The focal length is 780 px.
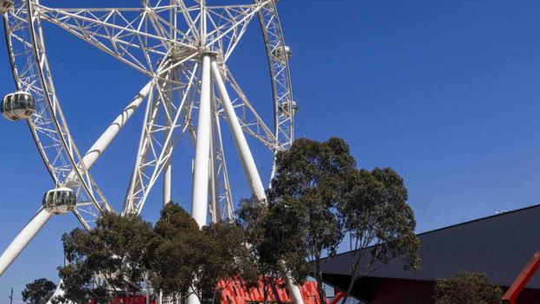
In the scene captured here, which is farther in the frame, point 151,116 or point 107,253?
point 151,116

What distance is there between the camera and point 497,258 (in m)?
34.7

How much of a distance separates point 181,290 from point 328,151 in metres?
8.84

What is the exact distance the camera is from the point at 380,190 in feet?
93.7

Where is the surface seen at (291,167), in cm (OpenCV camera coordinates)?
(79, 58, 2996)

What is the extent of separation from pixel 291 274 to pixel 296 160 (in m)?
4.22

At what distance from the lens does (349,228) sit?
29030 millimetres

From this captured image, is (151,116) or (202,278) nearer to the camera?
(202,278)

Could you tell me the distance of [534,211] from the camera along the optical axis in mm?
32892

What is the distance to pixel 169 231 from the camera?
1362 inches

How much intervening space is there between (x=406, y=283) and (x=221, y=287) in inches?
472

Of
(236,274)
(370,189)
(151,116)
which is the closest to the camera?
(370,189)

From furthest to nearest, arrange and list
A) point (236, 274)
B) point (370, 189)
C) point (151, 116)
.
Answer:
point (151, 116)
point (236, 274)
point (370, 189)

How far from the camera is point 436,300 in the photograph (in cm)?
3098

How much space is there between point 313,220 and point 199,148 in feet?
49.0

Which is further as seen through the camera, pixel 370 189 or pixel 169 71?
pixel 169 71

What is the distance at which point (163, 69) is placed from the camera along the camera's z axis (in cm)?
4475

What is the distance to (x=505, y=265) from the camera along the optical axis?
34148 millimetres

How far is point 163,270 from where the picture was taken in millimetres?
32892

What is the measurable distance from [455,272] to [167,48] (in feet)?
65.6

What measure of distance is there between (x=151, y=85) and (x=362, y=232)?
20.1m

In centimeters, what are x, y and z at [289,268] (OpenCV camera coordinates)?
(68, 420, 2881)

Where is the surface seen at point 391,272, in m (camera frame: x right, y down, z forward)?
(6.52, 6.45, 43.04)
